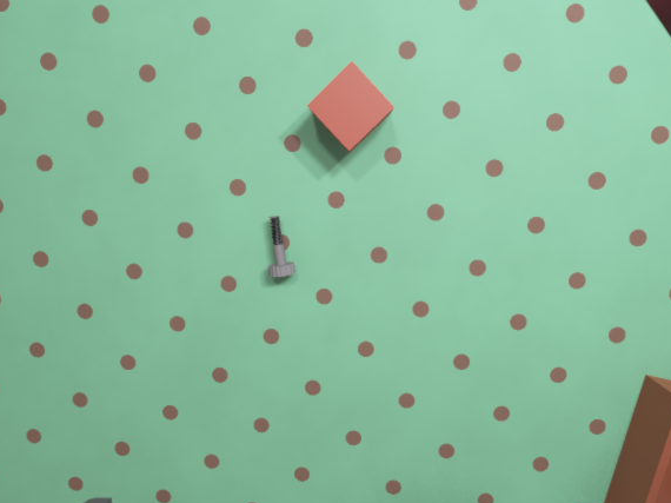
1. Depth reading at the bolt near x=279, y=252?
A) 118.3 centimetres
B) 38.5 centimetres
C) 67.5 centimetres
B) 38.5 centimetres
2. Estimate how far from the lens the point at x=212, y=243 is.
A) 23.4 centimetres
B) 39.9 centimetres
B) 39.9 centimetres
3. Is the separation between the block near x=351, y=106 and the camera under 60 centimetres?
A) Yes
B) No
A) Yes
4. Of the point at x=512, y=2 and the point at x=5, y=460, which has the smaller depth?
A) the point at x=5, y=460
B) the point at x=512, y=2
B) the point at x=512, y=2
